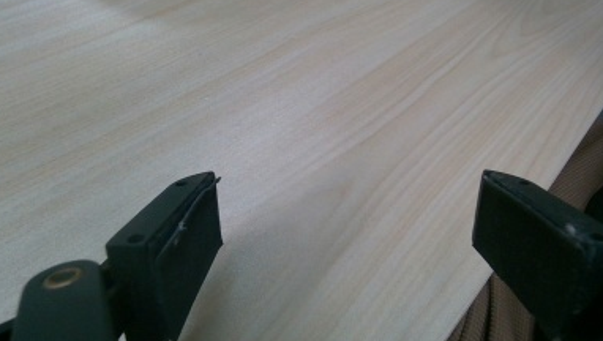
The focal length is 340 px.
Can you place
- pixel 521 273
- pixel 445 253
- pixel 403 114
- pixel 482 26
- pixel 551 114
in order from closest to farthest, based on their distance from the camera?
pixel 521 273, pixel 445 253, pixel 403 114, pixel 551 114, pixel 482 26

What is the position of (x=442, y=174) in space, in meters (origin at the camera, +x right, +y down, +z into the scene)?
(0.069, 0.002, 0.165)

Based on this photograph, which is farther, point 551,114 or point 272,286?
point 551,114

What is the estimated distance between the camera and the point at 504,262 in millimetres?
82

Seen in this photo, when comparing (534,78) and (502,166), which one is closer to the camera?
(502,166)

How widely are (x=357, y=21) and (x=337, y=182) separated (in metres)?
0.10

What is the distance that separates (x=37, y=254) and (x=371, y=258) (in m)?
0.12

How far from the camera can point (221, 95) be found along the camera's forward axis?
0.15 meters

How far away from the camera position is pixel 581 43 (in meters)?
0.24

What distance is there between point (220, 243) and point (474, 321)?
115 millimetres

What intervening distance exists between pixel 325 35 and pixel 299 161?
0.08 m

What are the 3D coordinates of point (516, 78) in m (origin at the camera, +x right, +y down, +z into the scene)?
(0.134, -0.058, 0.207)

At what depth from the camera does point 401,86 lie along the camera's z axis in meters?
0.18

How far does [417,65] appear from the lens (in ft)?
0.63

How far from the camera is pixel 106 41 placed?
154 mm

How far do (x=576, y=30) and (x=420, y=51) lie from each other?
14.8cm

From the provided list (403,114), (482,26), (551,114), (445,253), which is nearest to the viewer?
(445,253)

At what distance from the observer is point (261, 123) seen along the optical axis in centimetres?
15.4

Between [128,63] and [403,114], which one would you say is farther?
[403,114]

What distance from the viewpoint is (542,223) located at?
69mm

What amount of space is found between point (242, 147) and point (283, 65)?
5.1 cm

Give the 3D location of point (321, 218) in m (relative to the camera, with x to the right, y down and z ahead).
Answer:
(0.008, 0.020, 0.142)

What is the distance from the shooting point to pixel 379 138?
0.17m
